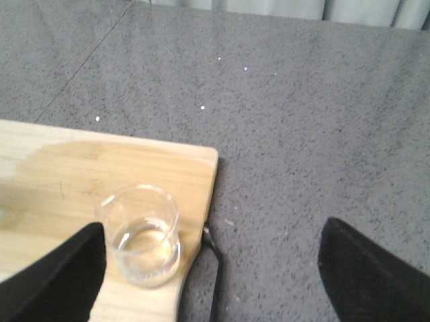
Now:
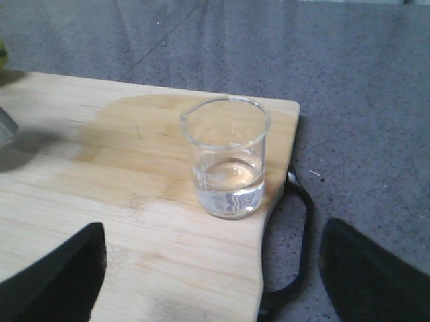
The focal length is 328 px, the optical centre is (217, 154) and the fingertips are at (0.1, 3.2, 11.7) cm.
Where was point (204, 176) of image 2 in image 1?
[122, 256]
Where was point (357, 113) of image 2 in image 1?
[269, 153]
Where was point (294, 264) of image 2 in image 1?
[206, 320]
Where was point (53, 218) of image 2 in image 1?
out of view
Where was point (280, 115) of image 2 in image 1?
[199, 166]
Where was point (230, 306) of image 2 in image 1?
out of view
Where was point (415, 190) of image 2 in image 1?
[309, 237]
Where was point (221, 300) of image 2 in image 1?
out of view
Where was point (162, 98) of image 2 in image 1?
[86, 146]
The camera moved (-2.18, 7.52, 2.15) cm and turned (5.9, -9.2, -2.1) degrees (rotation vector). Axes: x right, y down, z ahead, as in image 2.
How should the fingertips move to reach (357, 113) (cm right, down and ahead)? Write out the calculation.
Same point in image 1: (269, 153)
Lens distortion: small
With the camera's turn undone = (269, 153) rotated by (-5.9, 9.2, 2.1) degrees = (325, 191)
Parallax in y = 191 - 113 = 78 px
Pixels from centre = 191 - 154 = 37 px
Depth = (focal length * move down - pixels from centre * move ahead) / parallax = (328 * 7.52 - 37 * 2.15) / 78 = (2466.56 - 79.55) / 78 = 2387.01 / 78 = 30.6 cm
Right of the camera = (x - centre x) * depth / focal length = (357 - 217) * 30.6 / 328 = 13.1 cm
Down from the camera = (y - centre y) * depth / focal length = (113 - 154) * 30.6 / 328 = -3.8 cm
Offset = (right, down, depth) - fingertips = (13.1, -3.8, 30.6) - (0.1, 3.2, 11.7) = (13.0, -7.0, 18.9) cm
Would the fingertips close on that exact spot? no
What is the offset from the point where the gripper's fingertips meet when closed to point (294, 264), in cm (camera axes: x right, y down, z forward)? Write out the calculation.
Same point in image 1: (206, 320)
Lens distortion: small
With the camera's turn undone = (206, 320) rotated by (-5.9, 9.2, 2.1) degrees = (253, 367)
Parallax in y = 367 - 264 = 103 px
Pixels from centre = 367 - 154 = 213 px
Depth = (focal length * move down - pixels from centre * move ahead) / parallax = (328 * 7.52 - 213 * 2.15) / 103 = (2466.56 - 457.95) / 103 = 2008.61 / 103 = 19.5 cm
Right of the camera = (x - centre x) * depth / focal length = (294 - 217) * 19.5 / 328 = 4.6 cm
Down from the camera = (y - centre y) * depth / focal length = (264 - 154) * 19.5 / 328 = 6.5 cm
Offset = (right, down, depth) - fingertips = (4.6, 6.5, 19.5) - (0.1, 3.2, 11.7) = (4.5, 3.3, 7.8) cm
Would the fingertips close on that exact spot? no
